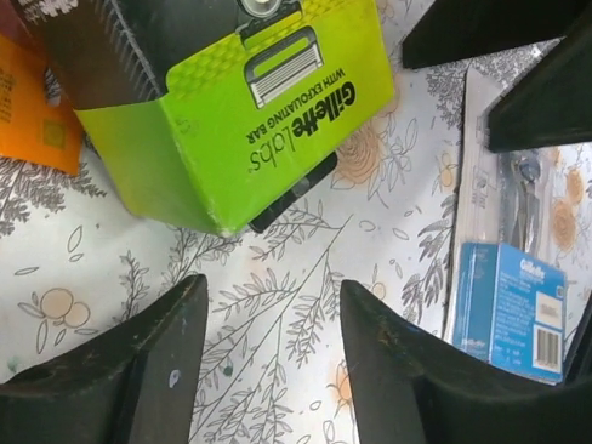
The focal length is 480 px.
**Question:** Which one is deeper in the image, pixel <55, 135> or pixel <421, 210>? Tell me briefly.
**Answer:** Looks like pixel <421, 210>.

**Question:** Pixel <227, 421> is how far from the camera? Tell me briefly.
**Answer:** I'd estimate 18.3 cm.

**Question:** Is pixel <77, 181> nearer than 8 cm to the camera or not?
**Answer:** nope

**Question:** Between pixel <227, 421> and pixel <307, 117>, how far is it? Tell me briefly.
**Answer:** Close to 11.9 cm.

